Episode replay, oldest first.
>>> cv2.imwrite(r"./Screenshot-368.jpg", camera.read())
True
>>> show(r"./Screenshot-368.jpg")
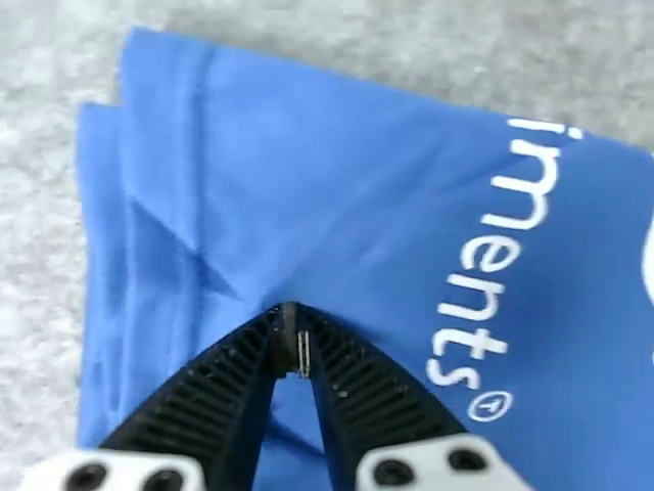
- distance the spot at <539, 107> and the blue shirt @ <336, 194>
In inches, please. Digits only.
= 2.2
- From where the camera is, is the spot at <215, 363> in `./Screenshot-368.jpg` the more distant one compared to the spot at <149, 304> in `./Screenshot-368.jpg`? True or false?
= false
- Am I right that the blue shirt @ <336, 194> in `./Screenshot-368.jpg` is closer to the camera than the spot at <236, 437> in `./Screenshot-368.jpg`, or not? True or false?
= false
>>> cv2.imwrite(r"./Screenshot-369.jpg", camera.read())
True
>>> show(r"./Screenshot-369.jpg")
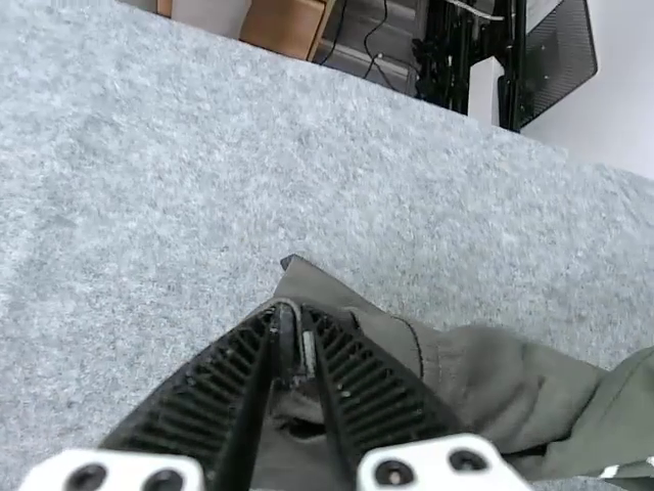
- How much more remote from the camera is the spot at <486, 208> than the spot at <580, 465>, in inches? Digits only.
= 5.8
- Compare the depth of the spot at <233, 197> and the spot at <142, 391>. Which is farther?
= spot at <233, 197>
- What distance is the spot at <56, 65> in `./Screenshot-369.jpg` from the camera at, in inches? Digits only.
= 13.5
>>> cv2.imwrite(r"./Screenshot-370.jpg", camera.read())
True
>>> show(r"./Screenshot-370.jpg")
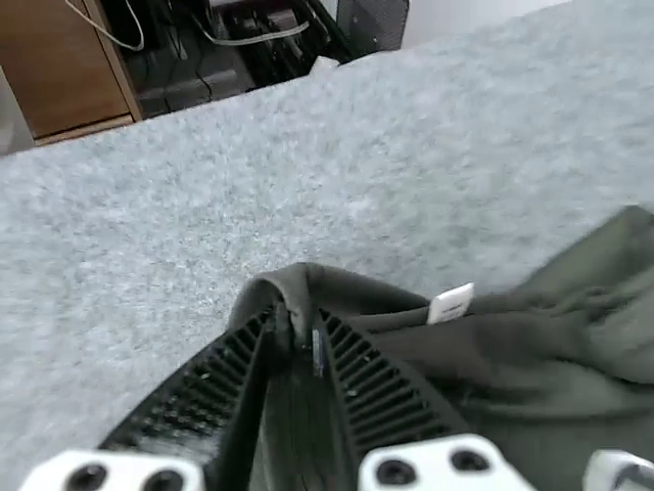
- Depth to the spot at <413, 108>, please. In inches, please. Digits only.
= 10.6
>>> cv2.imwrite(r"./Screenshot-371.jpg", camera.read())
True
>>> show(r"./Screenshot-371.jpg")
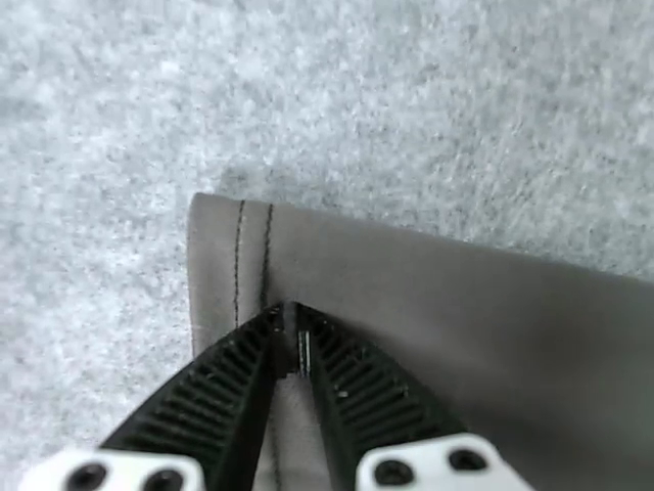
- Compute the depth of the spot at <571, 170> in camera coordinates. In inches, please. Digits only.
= 4.4
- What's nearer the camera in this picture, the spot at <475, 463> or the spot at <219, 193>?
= spot at <475, 463>
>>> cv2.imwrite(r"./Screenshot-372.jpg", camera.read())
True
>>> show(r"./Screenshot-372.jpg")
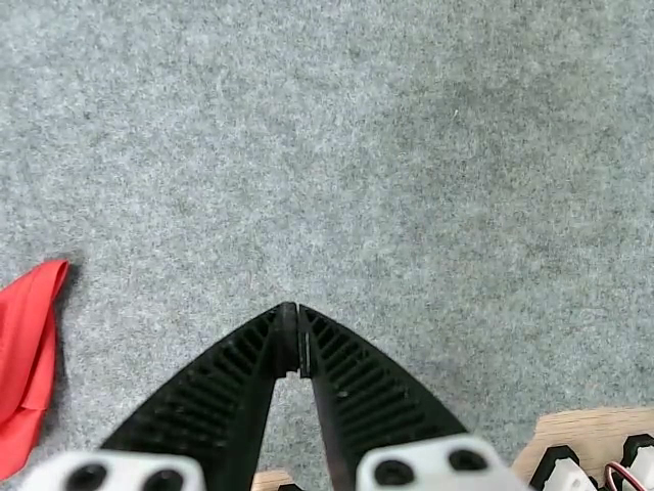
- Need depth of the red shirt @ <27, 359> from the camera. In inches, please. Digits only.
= 10.2
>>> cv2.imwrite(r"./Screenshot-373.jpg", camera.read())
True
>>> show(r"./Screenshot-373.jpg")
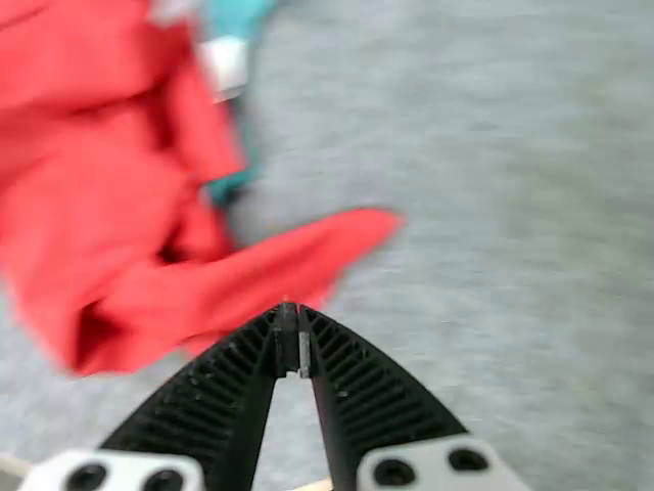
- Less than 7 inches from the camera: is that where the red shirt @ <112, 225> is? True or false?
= false
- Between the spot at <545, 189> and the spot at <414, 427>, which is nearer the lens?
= spot at <414, 427>
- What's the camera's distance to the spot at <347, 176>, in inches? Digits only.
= 10.1
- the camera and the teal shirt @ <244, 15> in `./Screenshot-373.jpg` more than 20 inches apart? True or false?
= false
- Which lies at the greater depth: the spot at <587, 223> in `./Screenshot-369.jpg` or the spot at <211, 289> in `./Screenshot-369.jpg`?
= spot at <587, 223> in `./Screenshot-369.jpg`
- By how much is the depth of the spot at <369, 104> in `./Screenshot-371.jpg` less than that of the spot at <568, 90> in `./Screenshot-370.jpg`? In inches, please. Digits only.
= 6.5
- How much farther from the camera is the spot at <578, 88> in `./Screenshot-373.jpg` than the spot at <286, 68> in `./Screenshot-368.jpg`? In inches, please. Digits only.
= 5.0
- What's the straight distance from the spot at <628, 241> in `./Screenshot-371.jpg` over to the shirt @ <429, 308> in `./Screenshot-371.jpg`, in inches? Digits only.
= 2.0
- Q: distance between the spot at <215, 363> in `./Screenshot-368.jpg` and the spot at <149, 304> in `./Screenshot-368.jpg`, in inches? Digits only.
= 1.6
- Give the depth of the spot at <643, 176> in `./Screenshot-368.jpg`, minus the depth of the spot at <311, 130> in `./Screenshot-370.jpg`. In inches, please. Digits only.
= -5.9
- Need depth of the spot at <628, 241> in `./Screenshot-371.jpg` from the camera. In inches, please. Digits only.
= 4.5
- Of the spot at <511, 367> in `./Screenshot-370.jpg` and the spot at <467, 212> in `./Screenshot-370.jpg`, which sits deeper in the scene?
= spot at <467, 212> in `./Screenshot-370.jpg`
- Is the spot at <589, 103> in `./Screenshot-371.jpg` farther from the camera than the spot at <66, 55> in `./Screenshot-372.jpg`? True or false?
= false
